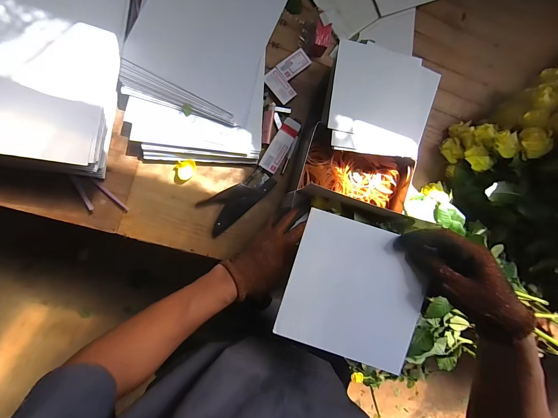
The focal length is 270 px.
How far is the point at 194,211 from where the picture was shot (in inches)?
20.74

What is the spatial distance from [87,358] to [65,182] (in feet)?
1.060

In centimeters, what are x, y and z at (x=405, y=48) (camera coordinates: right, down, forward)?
(28.4, -36.2, 60.6)

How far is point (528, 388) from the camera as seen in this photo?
0.908 feet

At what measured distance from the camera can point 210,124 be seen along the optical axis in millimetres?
508

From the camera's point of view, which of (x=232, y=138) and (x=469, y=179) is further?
(x=469, y=179)

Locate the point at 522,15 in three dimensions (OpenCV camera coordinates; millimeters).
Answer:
(630, -501, 699)

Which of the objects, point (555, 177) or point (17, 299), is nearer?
point (555, 177)

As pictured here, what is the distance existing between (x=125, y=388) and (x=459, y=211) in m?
0.621

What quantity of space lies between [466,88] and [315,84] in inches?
14.62

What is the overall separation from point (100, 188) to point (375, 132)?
506mm

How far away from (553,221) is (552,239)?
1.74 inches

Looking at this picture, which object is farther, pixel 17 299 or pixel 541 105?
pixel 17 299

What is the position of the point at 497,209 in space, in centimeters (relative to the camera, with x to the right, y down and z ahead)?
(47.4, 0.1, 58.6)

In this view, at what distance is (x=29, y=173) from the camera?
45.4 centimetres

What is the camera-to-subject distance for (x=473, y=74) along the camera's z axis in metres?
0.637

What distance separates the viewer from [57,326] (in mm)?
1232

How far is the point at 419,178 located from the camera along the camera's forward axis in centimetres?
60.9

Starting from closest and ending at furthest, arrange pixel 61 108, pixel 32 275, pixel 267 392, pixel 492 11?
1. pixel 267 392
2. pixel 61 108
3. pixel 492 11
4. pixel 32 275

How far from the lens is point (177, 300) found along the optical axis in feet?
1.131

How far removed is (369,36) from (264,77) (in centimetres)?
26.1

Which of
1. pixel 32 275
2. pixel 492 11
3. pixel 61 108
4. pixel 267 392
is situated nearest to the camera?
pixel 267 392

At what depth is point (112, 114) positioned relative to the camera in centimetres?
48.2
